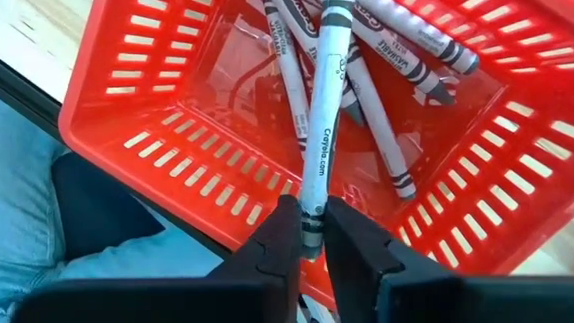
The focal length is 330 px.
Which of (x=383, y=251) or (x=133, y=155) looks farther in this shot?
(x=133, y=155)

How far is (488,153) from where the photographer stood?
12.7 centimetres

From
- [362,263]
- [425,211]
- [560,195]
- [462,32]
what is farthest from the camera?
[425,211]

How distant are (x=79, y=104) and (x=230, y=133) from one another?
6.8 centimetres

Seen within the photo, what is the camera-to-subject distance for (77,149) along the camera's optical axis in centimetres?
11.4

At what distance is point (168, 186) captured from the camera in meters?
0.120

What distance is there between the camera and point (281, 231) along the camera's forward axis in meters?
0.078

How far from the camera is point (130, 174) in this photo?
0.376 feet

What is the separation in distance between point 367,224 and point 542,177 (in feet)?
0.210

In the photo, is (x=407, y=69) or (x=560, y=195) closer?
(x=560, y=195)

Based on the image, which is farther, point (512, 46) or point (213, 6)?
point (213, 6)

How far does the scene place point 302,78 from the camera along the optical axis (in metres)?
0.142

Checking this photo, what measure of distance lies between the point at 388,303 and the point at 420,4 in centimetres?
11.1

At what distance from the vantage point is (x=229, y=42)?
147mm

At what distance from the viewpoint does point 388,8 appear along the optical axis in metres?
0.122

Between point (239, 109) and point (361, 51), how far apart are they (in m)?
0.062

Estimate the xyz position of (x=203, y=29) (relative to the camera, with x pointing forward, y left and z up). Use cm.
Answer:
(14.3, 3.7, 5.9)

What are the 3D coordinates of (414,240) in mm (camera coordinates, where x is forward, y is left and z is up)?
(144, -56, -35)

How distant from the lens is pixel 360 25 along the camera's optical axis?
0.128 m

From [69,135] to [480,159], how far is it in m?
0.154

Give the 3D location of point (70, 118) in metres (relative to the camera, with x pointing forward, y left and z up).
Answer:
(0.110, 0.074, 0.015)

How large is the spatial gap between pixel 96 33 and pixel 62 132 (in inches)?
1.49

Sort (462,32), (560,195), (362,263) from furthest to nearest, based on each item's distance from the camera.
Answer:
1. (462,32)
2. (560,195)
3. (362,263)
